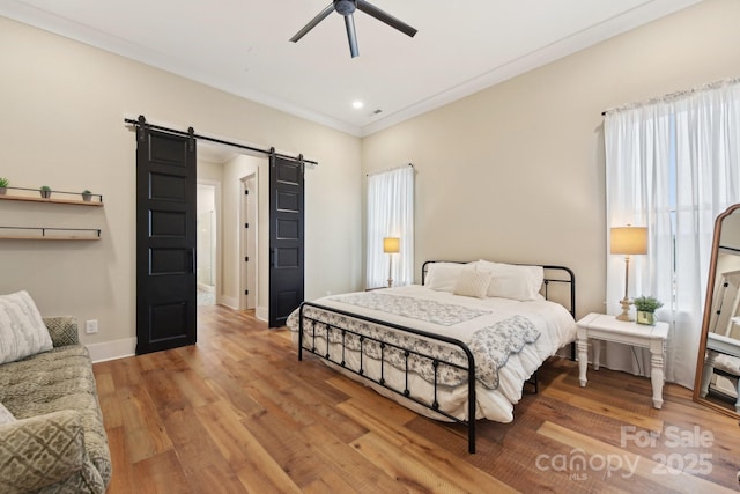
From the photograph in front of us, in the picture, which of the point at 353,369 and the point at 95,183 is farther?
the point at 95,183

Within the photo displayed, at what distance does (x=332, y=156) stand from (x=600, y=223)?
12.4 feet

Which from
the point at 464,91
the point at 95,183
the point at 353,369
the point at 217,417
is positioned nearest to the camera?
the point at 217,417

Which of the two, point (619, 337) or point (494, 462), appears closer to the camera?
point (494, 462)

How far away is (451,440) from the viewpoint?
1.93 meters

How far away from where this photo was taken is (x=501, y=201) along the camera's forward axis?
3.80 meters

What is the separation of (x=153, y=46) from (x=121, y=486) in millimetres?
3828

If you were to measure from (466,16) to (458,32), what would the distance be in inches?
8.8

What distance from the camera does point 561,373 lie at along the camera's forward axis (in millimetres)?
2924

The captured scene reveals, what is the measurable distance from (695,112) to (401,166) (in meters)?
3.15

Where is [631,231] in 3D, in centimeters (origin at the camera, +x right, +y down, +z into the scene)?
(215, -12, 262)

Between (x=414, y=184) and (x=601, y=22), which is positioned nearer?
(x=601, y=22)

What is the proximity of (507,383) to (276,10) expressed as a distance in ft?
11.2

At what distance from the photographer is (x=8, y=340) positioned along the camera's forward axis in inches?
76.4

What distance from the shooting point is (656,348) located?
229cm

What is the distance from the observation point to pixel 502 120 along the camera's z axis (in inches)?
149

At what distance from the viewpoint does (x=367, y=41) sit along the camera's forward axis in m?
3.22

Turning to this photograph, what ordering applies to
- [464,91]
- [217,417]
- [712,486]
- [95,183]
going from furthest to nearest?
[464,91]
[95,183]
[217,417]
[712,486]

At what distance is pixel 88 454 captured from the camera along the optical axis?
1.16 m

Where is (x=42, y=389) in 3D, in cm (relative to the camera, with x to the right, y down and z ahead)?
(-168, 73, 164)

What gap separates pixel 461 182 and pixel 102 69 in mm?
4099

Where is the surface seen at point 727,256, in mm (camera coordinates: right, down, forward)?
(2544, 66, 2275)

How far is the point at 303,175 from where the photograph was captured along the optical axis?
482cm
